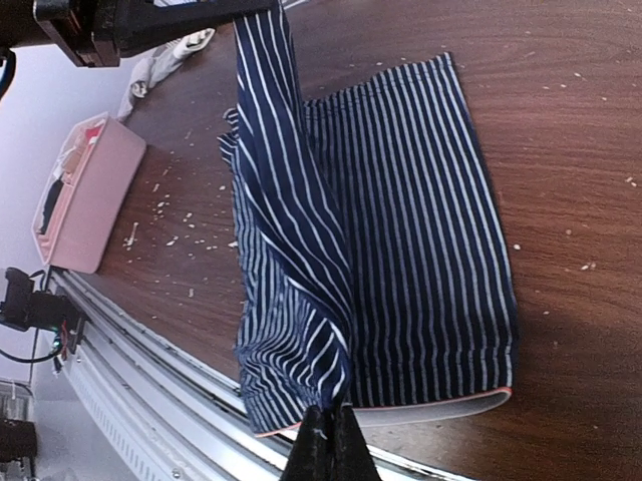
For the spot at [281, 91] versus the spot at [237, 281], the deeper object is the spot at [237, 281].
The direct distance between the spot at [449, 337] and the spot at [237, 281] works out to 167 millimetres.
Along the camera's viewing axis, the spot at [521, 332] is 148 millimetres out.
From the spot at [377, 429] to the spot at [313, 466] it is 128 millimetres.
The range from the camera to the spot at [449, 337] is 164 millimetres.
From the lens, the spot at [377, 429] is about 170 millimetres away.
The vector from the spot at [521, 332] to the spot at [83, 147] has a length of 667 millimetres.
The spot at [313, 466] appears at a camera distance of 62 millimetres.
